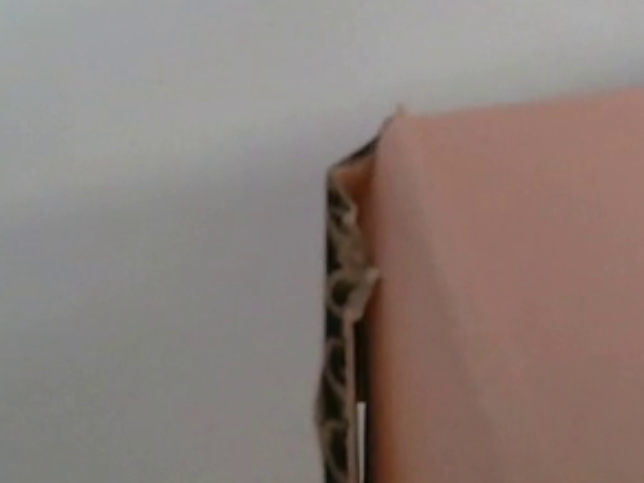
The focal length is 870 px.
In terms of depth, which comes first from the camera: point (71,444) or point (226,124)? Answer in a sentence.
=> Point (71,444) is closer to the camera.
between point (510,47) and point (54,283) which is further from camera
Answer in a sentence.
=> I think point (510,47).
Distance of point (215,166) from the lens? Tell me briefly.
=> About 0.169 m from the camera.
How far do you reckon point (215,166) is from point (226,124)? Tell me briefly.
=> Approximately 0.010 m.
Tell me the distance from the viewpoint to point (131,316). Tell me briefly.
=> Close to 0.154 m.
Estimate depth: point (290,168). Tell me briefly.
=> Maybe 0.169 m.
